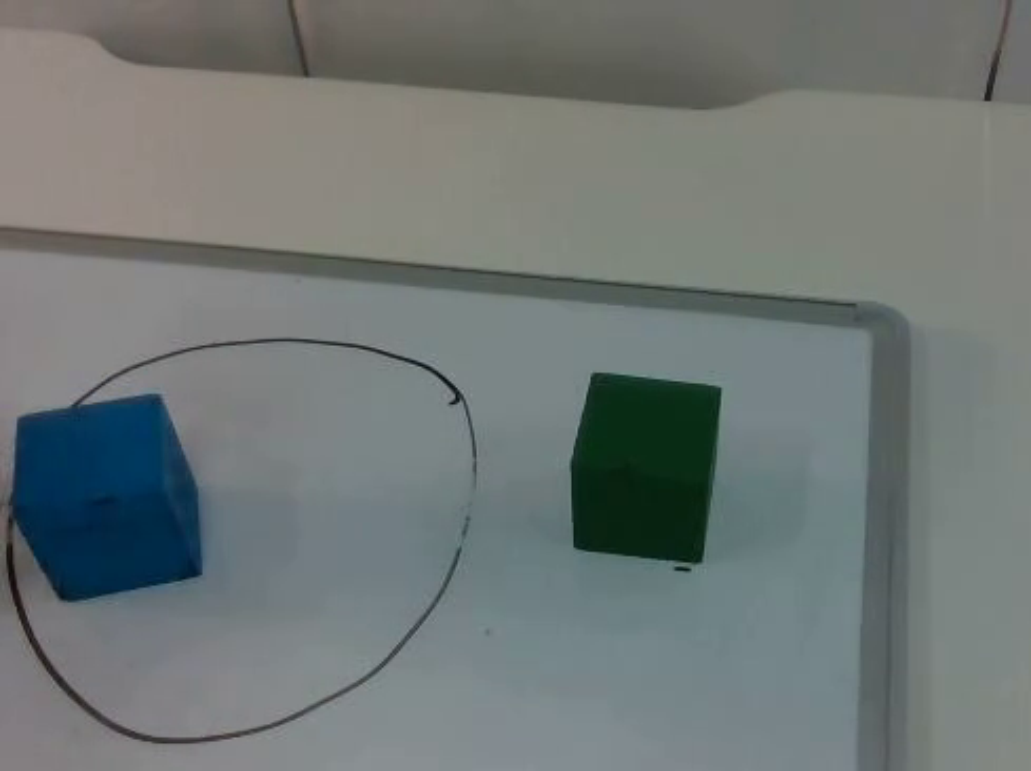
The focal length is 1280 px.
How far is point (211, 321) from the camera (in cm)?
57.2
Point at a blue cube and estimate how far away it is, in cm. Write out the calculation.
Pixel: (106, 496)
Opposite edges: (85, 404), (123, 590)
Apparent size = sqrt((123 - 85)^2 + (590 - 404)^2) = 190 px
Real size ≈ 6.7 cm
Distance = focal length * real size / apparent size = 1280 * 6.7 / 190 = 45.1 cm
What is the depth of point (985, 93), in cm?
72.4
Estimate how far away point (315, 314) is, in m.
0.57
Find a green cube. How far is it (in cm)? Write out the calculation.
Pixel: (648, 466)
Opposite edges: (632, 555), (653, 379)
Apparent size = sqrt((653 - 632)^2 + (555 - 379)^2) = 177 px
Real size ≈ 6.6 cm
Distance = focal length * real size / apparent size = 1280 * 6.6 / 177 = 47.7 cm
